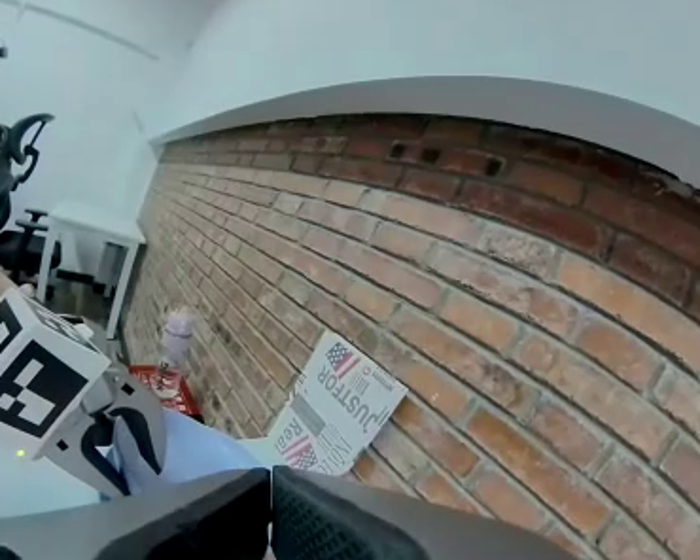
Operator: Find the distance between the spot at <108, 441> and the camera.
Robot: 0.173 meters
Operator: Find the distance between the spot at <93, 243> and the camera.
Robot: 1.999 meters
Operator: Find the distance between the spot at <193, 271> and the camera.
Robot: 1.143 meters
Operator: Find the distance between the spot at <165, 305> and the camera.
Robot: 1.267 meters
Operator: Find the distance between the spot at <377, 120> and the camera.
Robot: 0.729 meters
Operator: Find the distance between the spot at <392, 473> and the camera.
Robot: 0.461 meters
